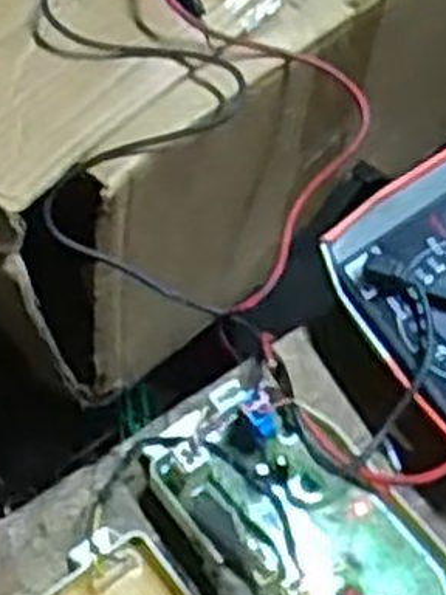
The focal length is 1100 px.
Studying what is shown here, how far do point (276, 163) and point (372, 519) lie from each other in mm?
213

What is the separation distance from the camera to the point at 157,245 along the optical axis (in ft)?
1.810

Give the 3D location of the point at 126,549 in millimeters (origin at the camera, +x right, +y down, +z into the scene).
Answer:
(-37, 94, 436)

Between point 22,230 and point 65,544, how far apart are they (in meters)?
0.132

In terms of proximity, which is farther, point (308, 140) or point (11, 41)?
point (308, 140)

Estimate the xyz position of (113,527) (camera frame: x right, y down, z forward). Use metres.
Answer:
(-0.043, 0.089, 0.448)

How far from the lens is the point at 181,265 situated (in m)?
0.590

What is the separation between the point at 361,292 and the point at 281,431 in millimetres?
71

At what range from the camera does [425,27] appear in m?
0.618

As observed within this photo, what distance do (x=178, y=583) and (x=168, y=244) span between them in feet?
0.610

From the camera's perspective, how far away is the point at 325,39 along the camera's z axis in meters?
0.536

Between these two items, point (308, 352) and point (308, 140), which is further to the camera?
point (308, 140)

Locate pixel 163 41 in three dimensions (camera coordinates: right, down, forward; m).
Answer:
(-0.028, -0.119, 0.505)

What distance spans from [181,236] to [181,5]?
12.1 cm

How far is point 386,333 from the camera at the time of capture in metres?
0.478

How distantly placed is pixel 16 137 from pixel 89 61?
5.1 cm

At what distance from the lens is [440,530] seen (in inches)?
18.16

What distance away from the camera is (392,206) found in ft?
1.596

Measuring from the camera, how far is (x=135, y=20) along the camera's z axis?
0.513 meters

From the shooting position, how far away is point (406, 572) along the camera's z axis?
0.436 m
